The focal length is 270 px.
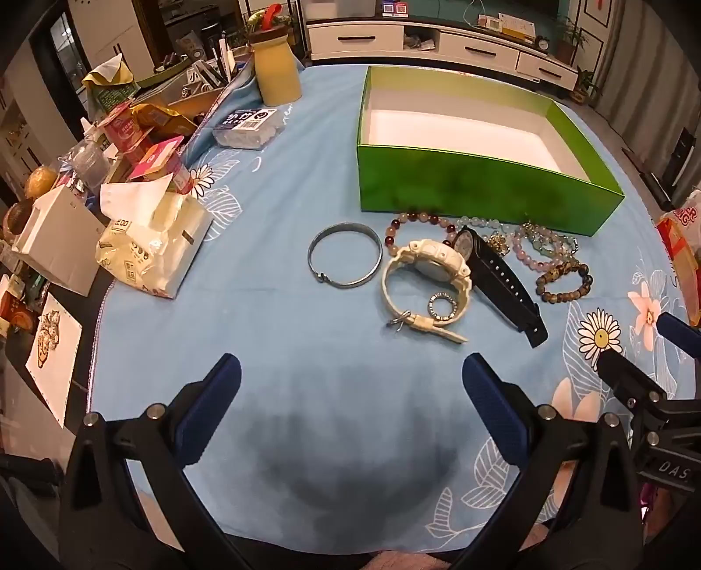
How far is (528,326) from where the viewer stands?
0.567 feet

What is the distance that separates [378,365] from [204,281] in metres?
0.168

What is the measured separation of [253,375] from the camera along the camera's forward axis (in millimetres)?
181

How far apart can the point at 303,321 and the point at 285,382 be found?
0.158ft

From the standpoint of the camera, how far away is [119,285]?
221mm

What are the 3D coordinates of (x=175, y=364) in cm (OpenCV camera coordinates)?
(-14.9, 7.4, 18.5)

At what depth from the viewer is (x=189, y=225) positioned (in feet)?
0.708

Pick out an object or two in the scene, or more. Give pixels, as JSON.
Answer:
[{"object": "bangle", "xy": [345, 254]}]

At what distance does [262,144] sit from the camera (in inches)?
12.06

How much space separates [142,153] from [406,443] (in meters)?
0.489

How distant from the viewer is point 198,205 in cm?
22.3

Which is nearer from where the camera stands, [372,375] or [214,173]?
[372,375]

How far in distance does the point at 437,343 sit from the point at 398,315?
1.42 inches

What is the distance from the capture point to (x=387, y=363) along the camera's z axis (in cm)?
18.0

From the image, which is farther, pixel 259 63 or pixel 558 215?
pixel 259 63

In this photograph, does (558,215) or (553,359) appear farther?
(558,215)

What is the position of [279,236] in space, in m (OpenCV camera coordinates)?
(-0.064, -0.037, 0.235)

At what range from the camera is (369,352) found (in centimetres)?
18.5
